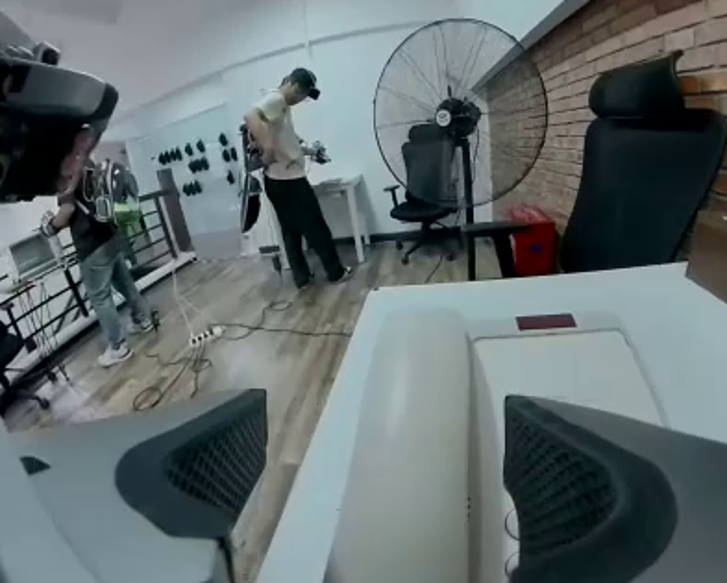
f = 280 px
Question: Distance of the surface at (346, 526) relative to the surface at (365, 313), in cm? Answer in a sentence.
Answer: The distance is about 28.1 cm.

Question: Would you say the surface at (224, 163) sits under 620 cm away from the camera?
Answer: Yes

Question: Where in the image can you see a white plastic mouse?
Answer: I don't see any white plastic mouse in this image.

